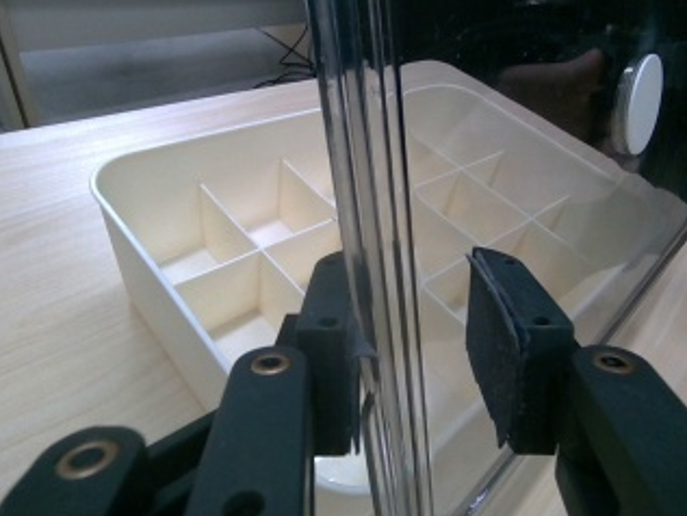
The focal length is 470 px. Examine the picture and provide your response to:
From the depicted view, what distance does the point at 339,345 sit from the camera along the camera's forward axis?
2.98 inches

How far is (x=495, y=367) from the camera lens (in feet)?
0.274

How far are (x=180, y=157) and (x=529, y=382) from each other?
226mm

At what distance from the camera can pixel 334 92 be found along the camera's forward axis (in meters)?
0.068

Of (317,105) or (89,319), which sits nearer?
(89,319)

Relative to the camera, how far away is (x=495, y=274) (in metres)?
0.091

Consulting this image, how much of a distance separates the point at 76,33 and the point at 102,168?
133.3cm

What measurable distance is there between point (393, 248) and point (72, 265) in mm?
256

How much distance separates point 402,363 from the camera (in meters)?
0.083

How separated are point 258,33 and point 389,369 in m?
2.404

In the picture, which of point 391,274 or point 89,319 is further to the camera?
point 89,319

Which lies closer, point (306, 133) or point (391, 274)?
point (391, 274)

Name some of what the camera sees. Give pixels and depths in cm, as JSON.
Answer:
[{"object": "cream compartment tray", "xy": [128, 202], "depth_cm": 24.6}]

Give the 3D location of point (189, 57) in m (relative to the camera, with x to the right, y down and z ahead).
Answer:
(-0.614, -0.805, 1.908)

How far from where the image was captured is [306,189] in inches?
11.51

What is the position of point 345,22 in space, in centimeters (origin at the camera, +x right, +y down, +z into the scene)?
(0.0, -3.3, 6.5)

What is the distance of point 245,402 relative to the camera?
0.063 metres

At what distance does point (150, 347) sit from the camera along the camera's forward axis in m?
0.247
